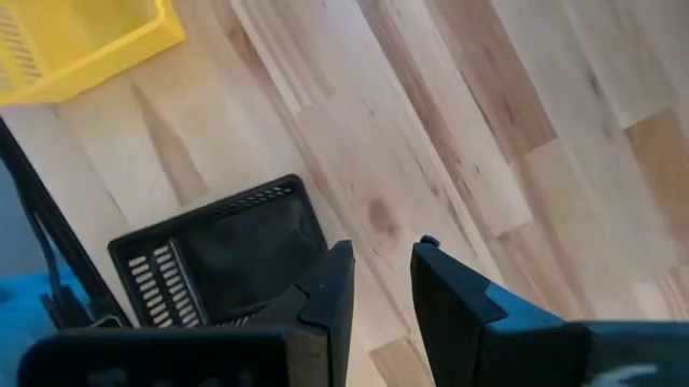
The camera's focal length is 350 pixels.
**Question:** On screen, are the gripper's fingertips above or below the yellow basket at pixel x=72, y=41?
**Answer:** Below

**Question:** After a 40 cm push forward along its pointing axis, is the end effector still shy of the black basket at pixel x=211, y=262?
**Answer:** Nope

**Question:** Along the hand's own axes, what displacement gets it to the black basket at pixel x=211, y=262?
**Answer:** 13.3 cm left, 10.7 cm down and 16.8 cm forward

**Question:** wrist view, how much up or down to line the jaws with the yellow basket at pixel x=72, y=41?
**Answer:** 7.4 cm up

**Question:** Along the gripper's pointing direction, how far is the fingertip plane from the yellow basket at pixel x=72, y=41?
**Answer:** 21.3 cm

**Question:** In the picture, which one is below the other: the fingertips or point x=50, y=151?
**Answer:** The fingertips

